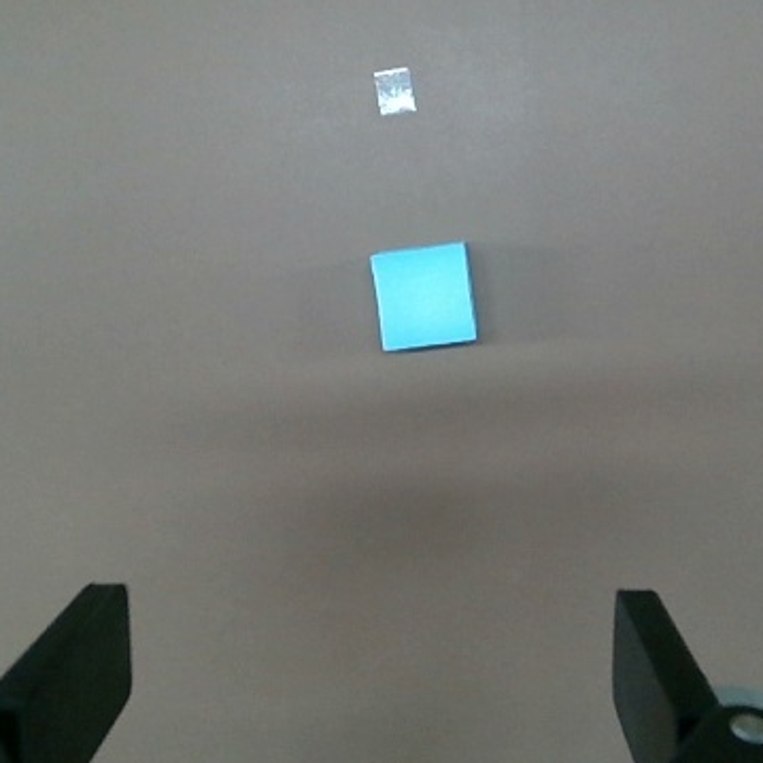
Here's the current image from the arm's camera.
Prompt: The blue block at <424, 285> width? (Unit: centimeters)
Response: 6.3 centimeters

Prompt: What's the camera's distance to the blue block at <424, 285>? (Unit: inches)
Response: 21.4 inches

